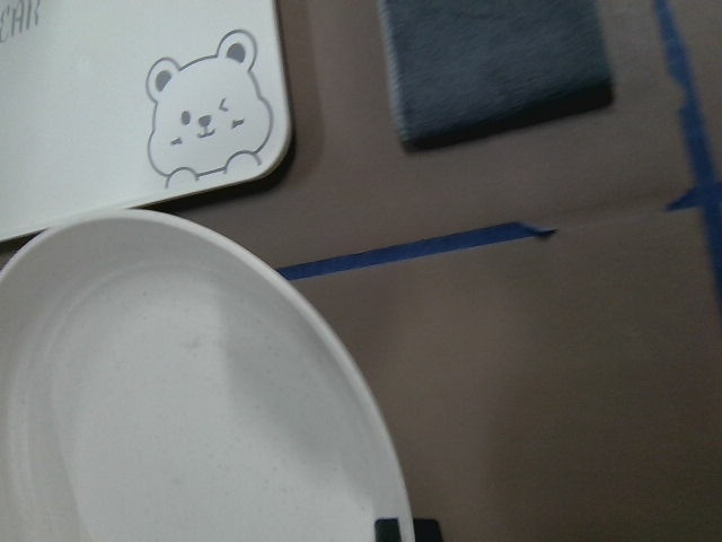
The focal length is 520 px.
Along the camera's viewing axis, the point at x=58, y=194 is 42 centimeters out.
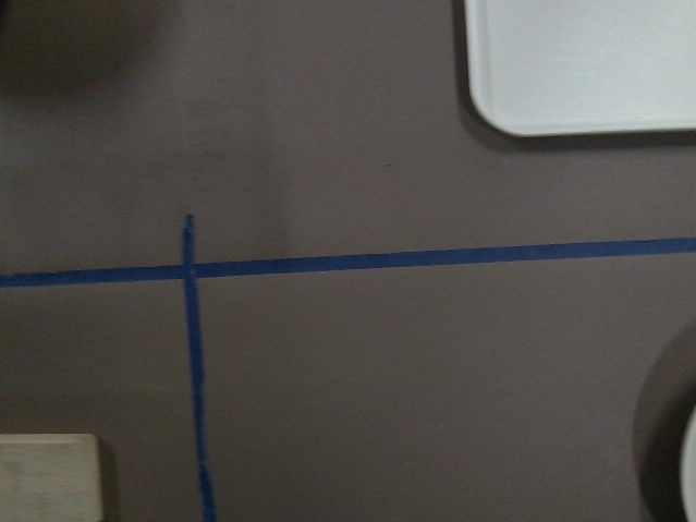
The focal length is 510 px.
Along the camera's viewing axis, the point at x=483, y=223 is 34 centimeters out.
